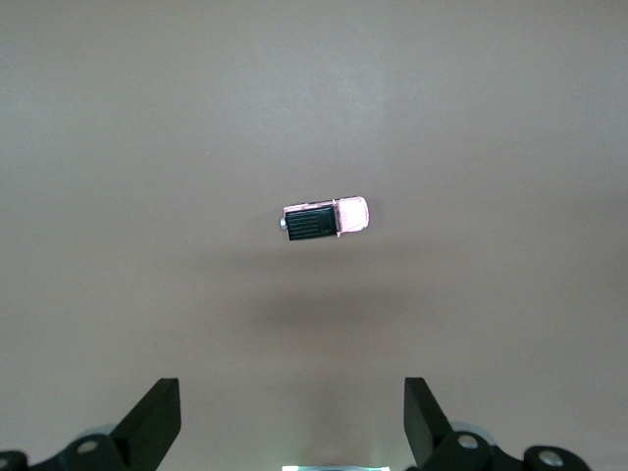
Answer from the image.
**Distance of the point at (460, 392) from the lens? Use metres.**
0.649

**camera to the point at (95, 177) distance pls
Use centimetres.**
59.2

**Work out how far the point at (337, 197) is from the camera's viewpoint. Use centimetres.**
58.8

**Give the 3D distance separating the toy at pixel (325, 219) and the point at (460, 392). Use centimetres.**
38.5

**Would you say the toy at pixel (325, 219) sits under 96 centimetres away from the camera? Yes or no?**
yes

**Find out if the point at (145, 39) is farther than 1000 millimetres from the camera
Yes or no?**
no

